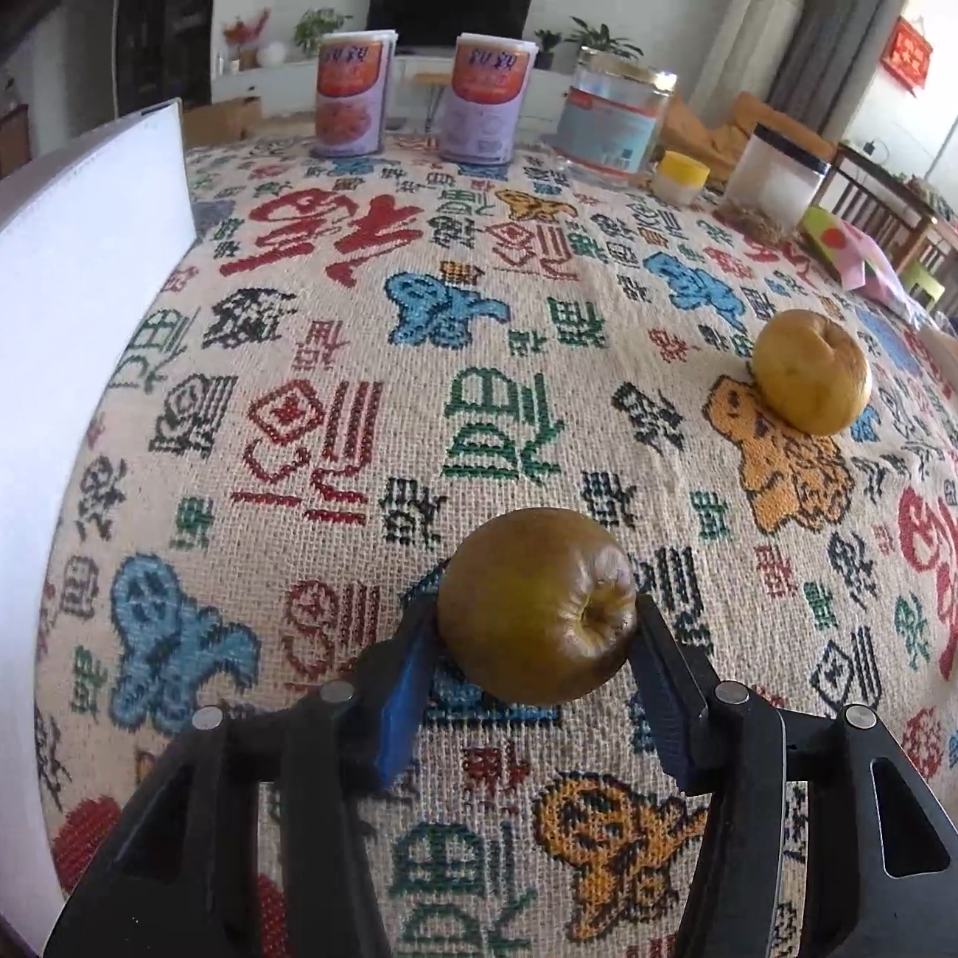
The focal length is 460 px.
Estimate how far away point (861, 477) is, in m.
0.20
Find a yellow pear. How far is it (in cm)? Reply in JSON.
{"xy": [812, 382], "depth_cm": 18.0}
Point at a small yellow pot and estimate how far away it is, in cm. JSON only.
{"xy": [683, 175], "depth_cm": 33.3}
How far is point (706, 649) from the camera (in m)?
0.14
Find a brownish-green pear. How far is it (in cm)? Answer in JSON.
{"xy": [538, 605], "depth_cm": 9.2}
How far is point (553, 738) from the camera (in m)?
0.12
